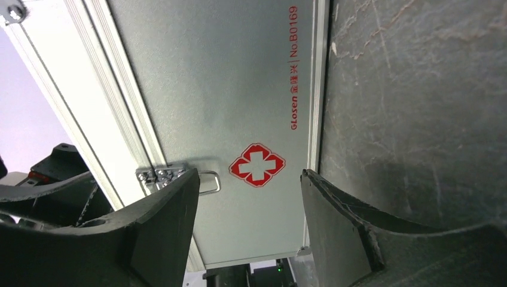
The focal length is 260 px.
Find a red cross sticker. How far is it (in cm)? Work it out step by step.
Location: (259, 164)
Opposite edges: (242, 180), (271, 151)
Size in pixels = √((271 − 242)² + (180 − 151)²) = 41 px
True size ≈ 3.1 cm
Distance from the camera = focal length × true size / size in pixels = 260 × 3.1 / 41 = 19.7 cm
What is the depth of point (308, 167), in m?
0.190
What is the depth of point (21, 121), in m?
0.703
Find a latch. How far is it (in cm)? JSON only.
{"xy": [157, 177], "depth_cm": 18.0}
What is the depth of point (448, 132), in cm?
6.9
